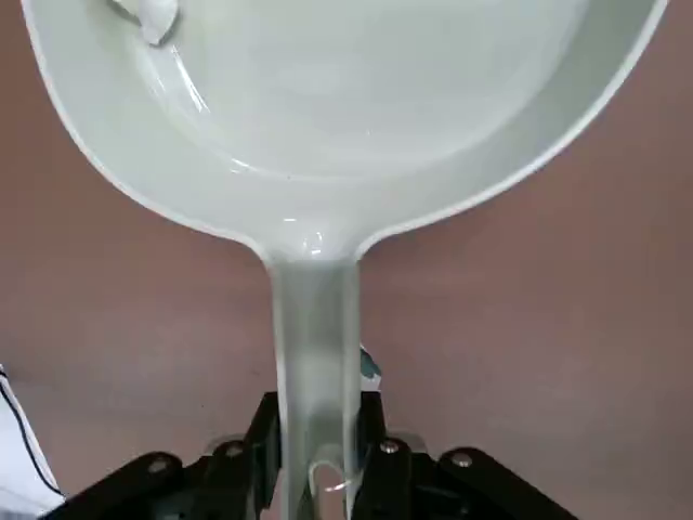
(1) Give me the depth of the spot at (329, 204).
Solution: About 18cm
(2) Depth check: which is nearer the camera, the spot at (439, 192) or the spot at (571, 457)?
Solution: The spot at (439, 192)
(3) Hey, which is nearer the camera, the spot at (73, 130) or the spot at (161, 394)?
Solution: The spot at (73, 130)
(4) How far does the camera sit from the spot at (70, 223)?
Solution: About 45cm
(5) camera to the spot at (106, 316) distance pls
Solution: About 49cm
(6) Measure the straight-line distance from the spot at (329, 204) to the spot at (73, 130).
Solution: About 10cm
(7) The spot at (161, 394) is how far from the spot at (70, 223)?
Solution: About 23cm
